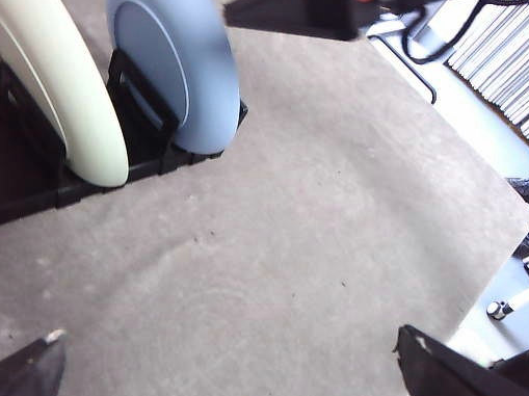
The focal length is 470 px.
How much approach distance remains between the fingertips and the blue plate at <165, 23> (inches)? Around 12.3 in.
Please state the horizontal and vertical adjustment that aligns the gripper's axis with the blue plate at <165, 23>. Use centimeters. 5.5 cm left, then 9.3 cm up.
